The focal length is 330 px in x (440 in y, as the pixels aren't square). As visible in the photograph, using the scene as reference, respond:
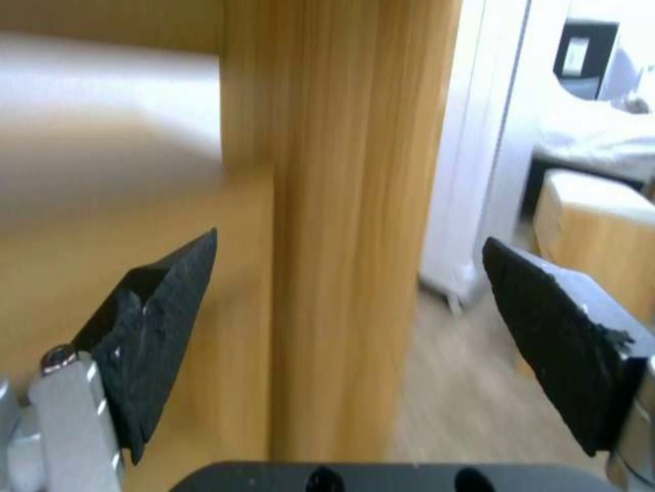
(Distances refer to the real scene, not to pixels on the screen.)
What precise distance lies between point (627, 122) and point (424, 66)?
6.233 feet

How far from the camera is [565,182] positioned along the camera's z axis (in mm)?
985

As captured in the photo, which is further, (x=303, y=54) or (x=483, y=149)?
(x=483, y=149)

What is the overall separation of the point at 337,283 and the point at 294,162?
140 mm

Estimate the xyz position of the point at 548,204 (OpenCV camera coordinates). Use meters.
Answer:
(0.678, -0.098, 1.019)

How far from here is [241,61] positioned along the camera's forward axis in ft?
1.65

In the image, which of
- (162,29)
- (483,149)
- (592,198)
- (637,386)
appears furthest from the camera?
(483,149)

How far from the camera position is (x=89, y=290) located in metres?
0.28

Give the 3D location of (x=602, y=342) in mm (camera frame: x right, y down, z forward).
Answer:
(62, 16, 75)

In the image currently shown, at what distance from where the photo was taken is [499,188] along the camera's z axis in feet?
3.41

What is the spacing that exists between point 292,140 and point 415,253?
0.676 feet

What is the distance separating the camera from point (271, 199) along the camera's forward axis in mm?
406

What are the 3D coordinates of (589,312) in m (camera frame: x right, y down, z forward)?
(0.064, 0.012, 0.081)

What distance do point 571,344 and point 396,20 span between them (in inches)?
12.87

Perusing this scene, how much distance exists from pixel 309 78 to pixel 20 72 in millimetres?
486

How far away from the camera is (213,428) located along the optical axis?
1.887 feet

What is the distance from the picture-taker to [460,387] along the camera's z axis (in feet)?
2.97

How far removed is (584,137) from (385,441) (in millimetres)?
1890

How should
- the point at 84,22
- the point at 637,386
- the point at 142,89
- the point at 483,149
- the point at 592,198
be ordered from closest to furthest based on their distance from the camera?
the point at 637,386 → the point at 84,22 → the point at 142,89 → the point at 592,198 → the point at 483,149

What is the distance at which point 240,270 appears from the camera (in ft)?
1.30

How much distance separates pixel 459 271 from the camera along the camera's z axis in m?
1.14

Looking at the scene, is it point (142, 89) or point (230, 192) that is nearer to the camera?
point (230, 192)

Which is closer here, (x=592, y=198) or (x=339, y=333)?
(x=339, y=333)
